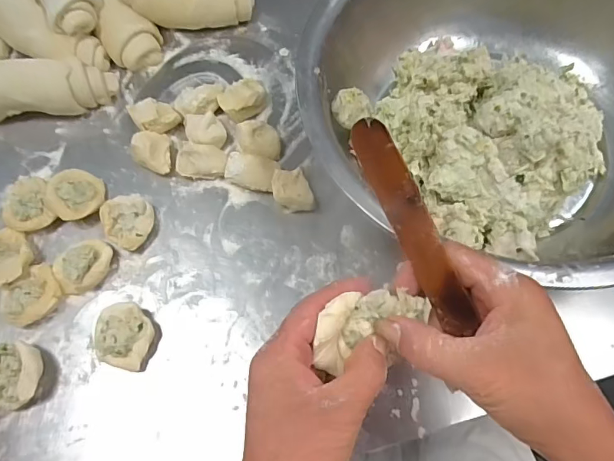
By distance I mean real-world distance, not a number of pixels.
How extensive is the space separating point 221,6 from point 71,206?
0.283 m

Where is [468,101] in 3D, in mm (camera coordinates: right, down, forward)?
(163, -130, 463)

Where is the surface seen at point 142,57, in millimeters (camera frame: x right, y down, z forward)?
(-187, -197, 522)

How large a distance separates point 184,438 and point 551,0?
0.568 metres

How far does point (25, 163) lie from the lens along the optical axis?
0.492 meters

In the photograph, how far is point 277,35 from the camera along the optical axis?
55.6 cm

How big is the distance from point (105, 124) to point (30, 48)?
123mm

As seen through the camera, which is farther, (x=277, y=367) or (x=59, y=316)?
(x=59, y=316)

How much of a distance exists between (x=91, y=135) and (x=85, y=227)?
0.356 ft

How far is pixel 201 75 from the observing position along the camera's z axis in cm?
53.4

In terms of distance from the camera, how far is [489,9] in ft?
1.666

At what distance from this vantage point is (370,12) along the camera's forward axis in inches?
18.39

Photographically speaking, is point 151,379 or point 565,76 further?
point 565,76

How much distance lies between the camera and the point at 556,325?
254 millimetres

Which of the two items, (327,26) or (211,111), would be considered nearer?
(327,26)

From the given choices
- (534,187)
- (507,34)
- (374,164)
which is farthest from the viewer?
(507,34)

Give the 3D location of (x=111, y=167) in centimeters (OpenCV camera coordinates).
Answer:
(-21.2, -6.9, 49.7)

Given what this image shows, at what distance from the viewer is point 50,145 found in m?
0.496

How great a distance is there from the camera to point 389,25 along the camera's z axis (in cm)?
48.8

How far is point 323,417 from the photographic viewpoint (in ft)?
0.821

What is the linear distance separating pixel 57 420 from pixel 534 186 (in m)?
0.474

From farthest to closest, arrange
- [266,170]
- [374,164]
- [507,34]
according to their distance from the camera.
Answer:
[507,34] → [266,170] → [374,164]

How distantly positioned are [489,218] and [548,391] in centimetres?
21.5
